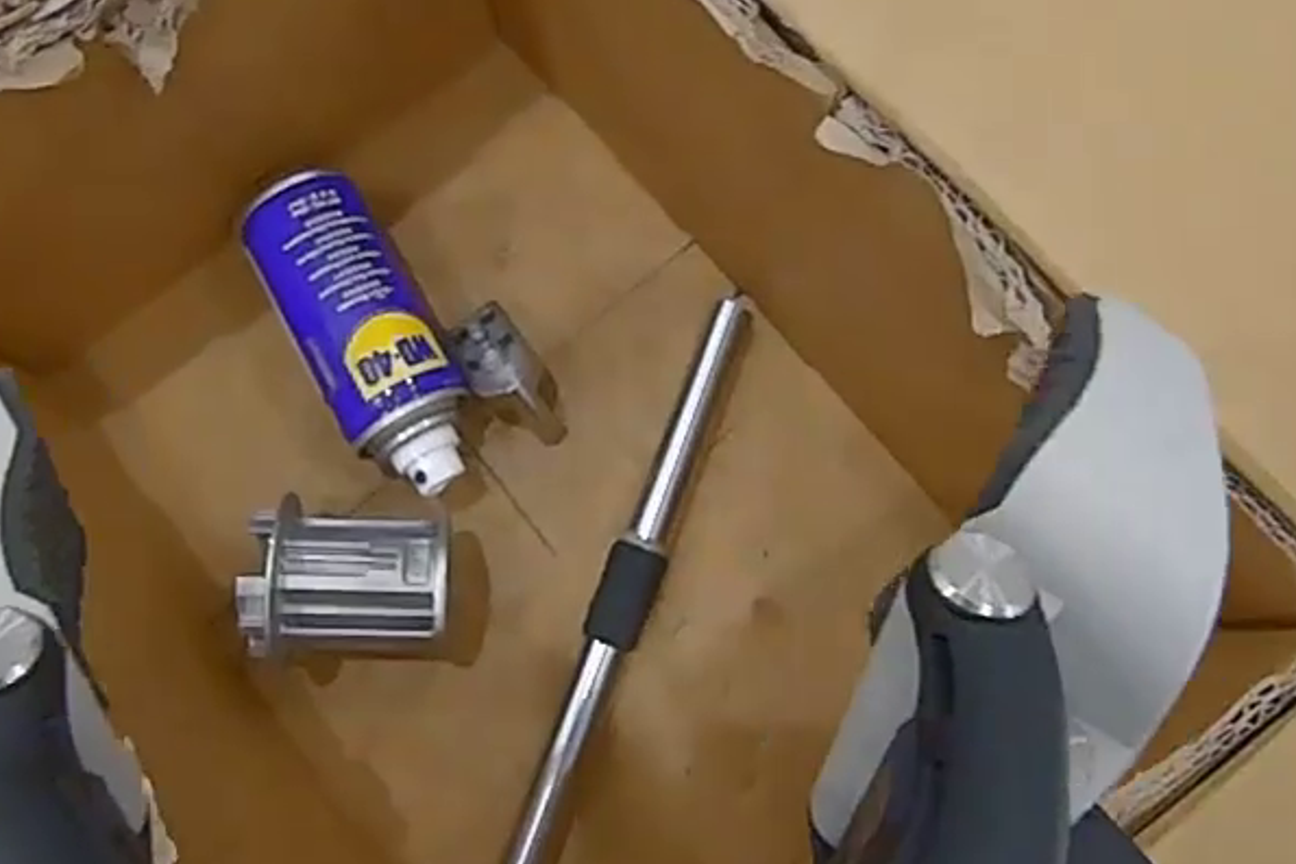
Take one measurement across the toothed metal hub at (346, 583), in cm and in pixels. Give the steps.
True span ~ 4.1 cm
Edge pixels: (346, 516), (346, 651)
Span in pixels = 651 - 516 = 135 px
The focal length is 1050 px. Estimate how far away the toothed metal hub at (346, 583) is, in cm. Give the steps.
Distance from the camera = focal length * true span / span in pixels = 1050 * 4.1 / 135 = 31.9 cm
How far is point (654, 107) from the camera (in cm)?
33.6
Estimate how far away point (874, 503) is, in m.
0.36
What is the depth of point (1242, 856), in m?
0.19
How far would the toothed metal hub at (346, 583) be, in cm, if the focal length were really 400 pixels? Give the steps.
Distance from the camera = focal length * true span / span in pixels = 400 * 4.1 / 135 = 12.1 cm
